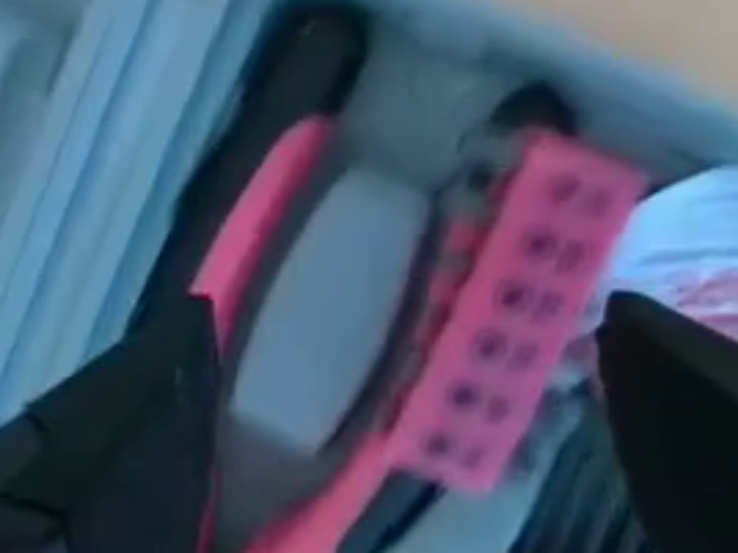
- Should a rope on the dimpled pink grip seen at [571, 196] be pulled leftwards to centre it in the frame?
= yes
- If you counted objects on each side of the photo's vertical midline, which side's count, left or right, would leave out the dimpled pink grip?
= left
